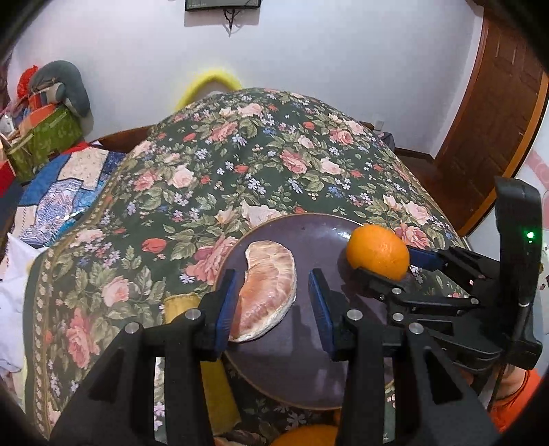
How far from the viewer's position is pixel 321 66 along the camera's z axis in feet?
3.437

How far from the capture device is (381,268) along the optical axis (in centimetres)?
15.4

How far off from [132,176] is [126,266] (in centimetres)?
22.8

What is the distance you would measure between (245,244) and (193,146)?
0.847 feet

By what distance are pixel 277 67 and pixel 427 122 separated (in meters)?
1.493

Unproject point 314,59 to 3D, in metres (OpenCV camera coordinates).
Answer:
(0.243, -0.999, 1.006)

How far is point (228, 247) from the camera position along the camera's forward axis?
0.672ft

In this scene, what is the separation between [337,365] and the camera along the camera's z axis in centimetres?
13.8

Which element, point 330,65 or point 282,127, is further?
point 330,65

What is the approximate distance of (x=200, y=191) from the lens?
294 millimetres

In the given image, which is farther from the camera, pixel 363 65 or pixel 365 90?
pixel 365 90

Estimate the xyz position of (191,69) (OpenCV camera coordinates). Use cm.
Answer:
(-48.6, -88.4, 92.3)

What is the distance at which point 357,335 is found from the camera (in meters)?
0.065

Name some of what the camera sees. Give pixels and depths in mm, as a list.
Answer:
- plate (309, 360): 142 mm

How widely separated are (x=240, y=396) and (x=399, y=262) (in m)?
0.166

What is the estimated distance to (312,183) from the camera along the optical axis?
0.317 metres

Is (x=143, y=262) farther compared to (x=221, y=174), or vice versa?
(x=221, y=174)

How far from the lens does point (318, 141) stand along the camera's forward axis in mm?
399
